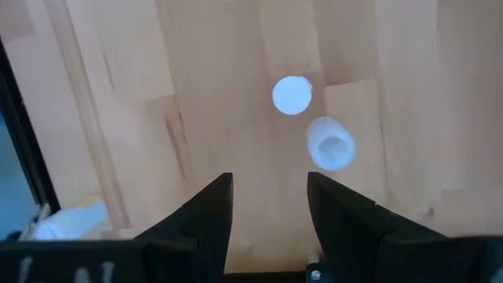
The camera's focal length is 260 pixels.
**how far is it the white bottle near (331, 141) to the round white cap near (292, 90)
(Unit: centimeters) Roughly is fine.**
4 cm.

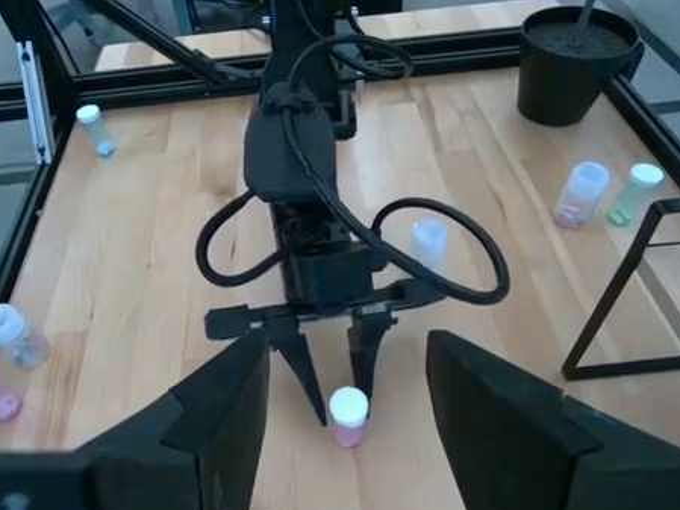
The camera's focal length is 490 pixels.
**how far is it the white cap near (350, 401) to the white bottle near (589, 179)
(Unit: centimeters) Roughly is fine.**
32 cm.

